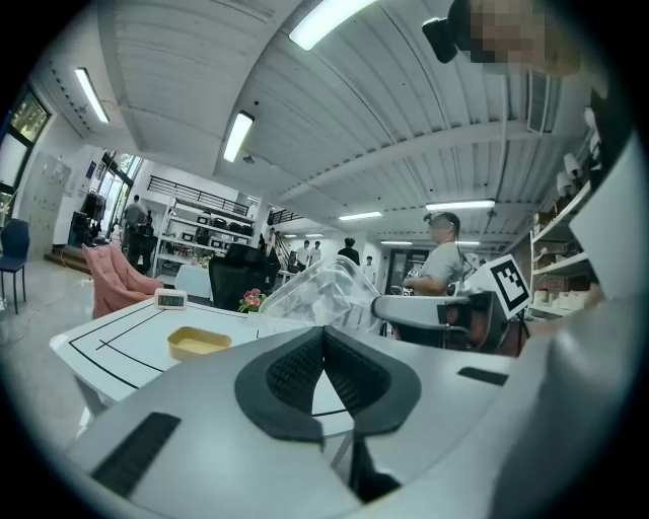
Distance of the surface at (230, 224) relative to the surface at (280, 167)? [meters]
around 1.64 m
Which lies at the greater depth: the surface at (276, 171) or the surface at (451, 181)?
the surface at (276, 171)
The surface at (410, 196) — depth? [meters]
around 2.94 m
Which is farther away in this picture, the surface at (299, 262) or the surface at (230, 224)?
the surface at (299, 262)
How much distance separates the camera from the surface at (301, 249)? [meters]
around 4.66 m
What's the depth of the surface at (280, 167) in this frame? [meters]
around 2.75 m
